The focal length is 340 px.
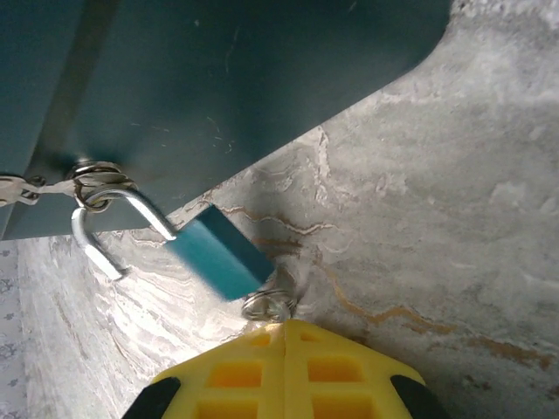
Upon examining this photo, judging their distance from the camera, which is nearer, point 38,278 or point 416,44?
point 416,44

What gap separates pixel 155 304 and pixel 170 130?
11.7 cm

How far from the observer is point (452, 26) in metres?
0.065

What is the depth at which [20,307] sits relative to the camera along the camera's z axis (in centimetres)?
60.9

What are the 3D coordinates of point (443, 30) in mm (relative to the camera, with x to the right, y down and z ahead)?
(32, -35, 66)

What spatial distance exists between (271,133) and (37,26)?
5.4 centimetres

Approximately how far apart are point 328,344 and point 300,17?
65mm

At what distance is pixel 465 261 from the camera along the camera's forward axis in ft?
0.214

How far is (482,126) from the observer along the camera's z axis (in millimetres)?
62

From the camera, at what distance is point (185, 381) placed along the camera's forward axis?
0.063 m

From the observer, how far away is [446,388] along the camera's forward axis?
2.70 inches

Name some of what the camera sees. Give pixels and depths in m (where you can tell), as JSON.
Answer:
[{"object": "small blue padlock", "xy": [214, 257], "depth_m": 0.091}, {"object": "ring", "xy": [269, 305]}]

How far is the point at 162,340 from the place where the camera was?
16.7cm

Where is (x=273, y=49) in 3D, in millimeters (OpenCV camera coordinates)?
(-1, -29, 61)

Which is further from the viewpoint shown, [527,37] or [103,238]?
[103,238]

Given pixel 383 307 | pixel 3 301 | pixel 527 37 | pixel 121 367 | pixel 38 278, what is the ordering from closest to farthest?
pixel 527 37, pixel 383 307, pixel 121 367, pixel 38 278, pixel 3 301

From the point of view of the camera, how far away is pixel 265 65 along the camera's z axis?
0.214 feet

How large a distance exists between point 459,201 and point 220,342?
0.329 feet
